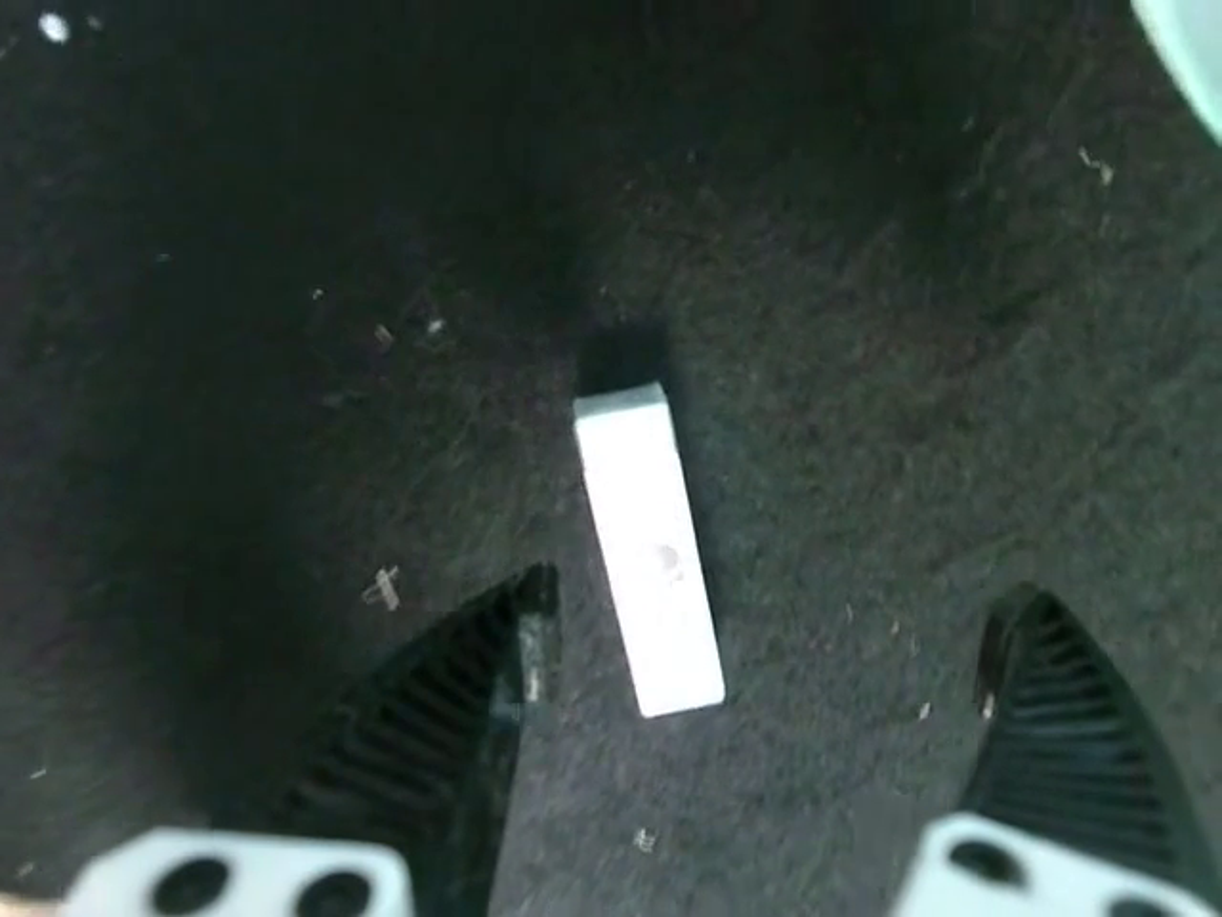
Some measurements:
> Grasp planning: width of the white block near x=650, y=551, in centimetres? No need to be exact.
2cm
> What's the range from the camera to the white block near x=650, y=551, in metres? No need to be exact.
0.17m
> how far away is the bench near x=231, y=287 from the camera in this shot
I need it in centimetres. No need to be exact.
16cm
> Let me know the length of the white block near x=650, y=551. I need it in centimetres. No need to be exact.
7cm
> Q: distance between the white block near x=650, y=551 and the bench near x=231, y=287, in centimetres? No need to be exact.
9cm
